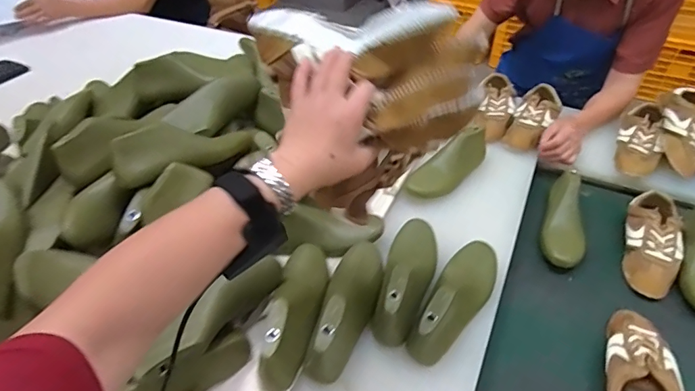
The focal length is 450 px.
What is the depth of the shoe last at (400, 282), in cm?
70.4
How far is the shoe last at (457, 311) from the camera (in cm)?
68.2
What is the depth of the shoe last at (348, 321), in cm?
67.1
